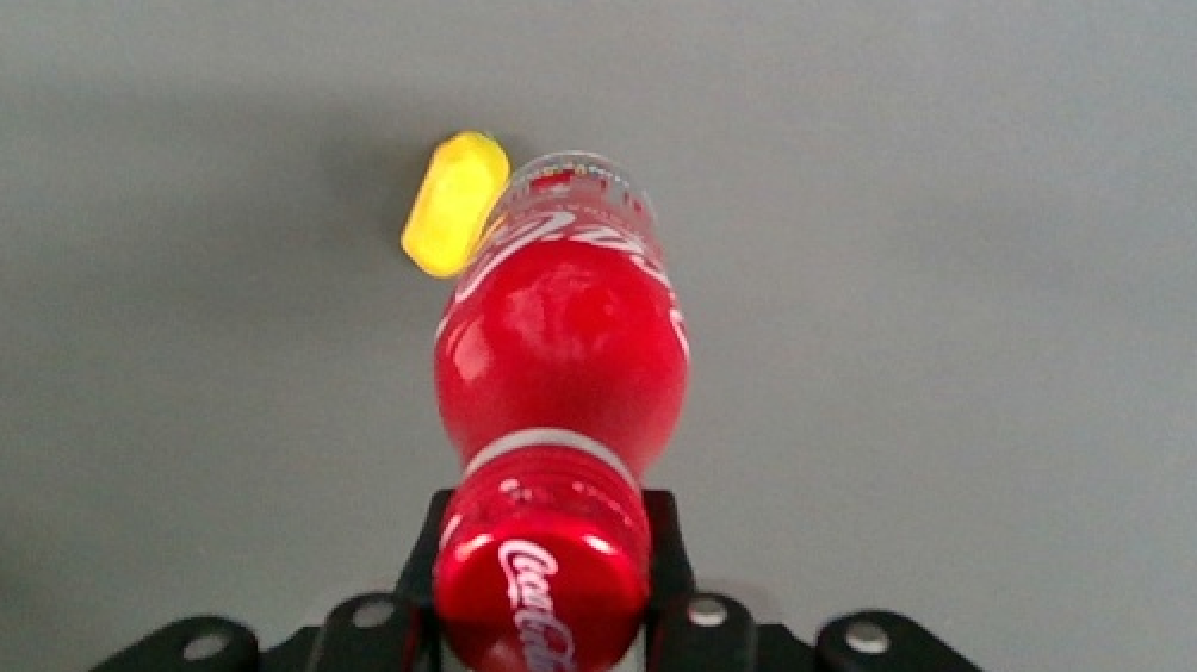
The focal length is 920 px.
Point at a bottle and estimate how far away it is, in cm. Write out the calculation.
Position in the image: (561, 334)
Endpoints: (444, 421), (675, 421)
Span in pixels = 675 - 444 = 231 px
Actual span ≈ 4.1 cm
Distance from the camera = focal length * actual span / span in pixels = 920 * 4.1 / 231 = 16.3 cm
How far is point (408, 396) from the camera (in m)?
0.56
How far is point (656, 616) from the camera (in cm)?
11.2
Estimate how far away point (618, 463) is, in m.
0.12
